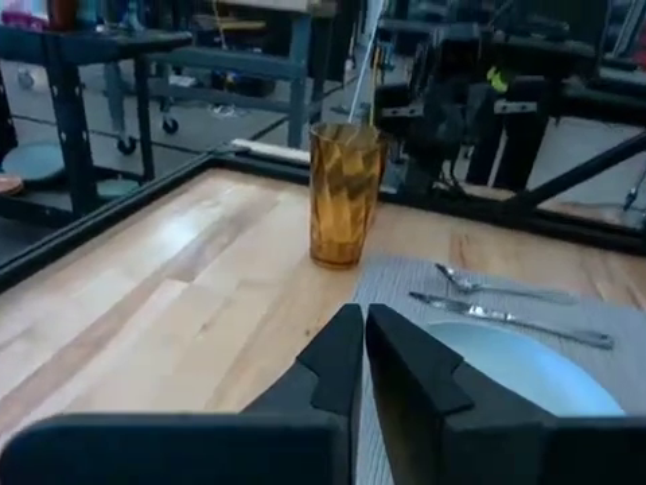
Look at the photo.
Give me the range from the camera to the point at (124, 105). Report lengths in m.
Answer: 3.321 m.
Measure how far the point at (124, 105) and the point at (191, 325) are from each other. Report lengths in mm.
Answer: 3415 mm.
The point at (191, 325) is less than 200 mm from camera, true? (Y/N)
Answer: N.
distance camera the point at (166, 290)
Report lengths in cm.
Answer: 45.4 cm.
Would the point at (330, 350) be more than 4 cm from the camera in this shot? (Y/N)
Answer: Y.
